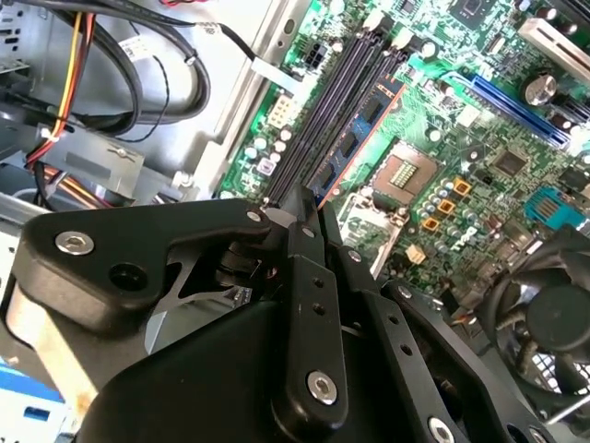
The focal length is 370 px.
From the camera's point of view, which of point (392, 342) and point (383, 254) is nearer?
point (392, 342)

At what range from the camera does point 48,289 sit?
0.063 metres

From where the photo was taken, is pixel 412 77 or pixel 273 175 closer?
pixel 412 77

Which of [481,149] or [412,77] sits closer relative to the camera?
[412,77]

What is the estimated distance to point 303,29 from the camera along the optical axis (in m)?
0.226

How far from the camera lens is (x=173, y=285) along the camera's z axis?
0.092 m

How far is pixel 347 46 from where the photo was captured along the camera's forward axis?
22.9cm

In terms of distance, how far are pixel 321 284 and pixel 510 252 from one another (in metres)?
0.281

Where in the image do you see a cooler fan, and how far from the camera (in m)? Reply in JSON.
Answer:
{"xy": [553, 313], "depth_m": 0.229}

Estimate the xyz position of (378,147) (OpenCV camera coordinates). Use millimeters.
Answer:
(62, -54, 267)

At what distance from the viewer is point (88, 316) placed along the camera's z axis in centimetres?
6.3

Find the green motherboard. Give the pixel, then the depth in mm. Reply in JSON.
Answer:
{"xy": [480, 147], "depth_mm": 269}

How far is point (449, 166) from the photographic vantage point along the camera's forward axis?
0.906ft

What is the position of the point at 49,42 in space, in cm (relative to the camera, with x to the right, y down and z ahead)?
(-16.0, -11.7, 23.6)

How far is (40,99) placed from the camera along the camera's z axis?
0.818 ft

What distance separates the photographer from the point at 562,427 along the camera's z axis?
0.216m

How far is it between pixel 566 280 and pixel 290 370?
0.821 ft

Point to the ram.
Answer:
(358,137)

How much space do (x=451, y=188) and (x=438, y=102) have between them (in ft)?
0.215
